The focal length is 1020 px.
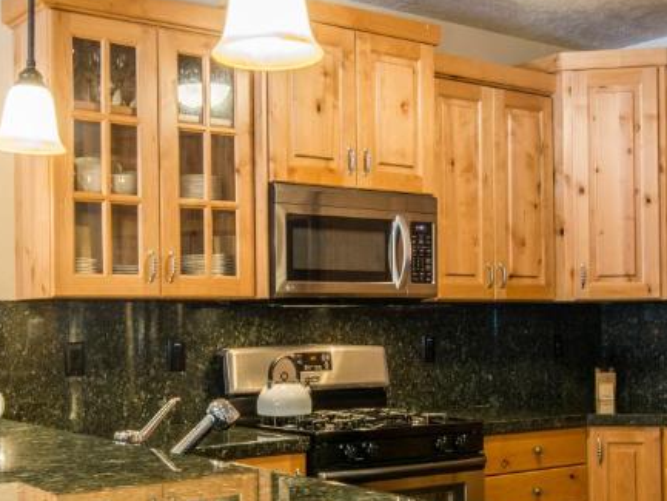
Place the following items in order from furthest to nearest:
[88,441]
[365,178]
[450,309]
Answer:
[450,309]
[365,178]
[88,441]

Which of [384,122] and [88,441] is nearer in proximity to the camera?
[88,441]

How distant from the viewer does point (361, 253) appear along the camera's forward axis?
3661 millimetres

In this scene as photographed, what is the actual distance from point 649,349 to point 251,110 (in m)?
2.26

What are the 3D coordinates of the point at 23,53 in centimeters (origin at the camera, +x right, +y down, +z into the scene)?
(-98, -62, 327)

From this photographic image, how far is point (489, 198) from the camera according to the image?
415 cm

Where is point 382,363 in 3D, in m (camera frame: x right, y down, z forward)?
(0.20, 0.45, 4.10)

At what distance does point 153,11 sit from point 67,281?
912mm

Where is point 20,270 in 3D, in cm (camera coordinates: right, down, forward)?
(-100, 7, 328)

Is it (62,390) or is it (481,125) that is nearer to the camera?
(62,390)

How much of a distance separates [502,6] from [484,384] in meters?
1.60

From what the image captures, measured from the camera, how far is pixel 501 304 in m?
4.54

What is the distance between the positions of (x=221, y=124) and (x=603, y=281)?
1.78 m

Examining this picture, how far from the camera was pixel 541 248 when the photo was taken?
4302 millimetres

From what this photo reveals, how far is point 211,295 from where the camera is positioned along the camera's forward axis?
337 centimetres

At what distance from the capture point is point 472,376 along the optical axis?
14.6ft

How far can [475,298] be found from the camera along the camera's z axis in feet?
13.4

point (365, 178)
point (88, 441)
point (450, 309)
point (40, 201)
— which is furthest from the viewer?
point (450, 309)

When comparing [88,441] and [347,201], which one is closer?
[88,441]

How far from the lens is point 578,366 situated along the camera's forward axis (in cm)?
480

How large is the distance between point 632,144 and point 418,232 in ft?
3.53

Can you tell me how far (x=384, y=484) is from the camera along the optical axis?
10.8 feet

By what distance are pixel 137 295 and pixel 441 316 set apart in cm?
160
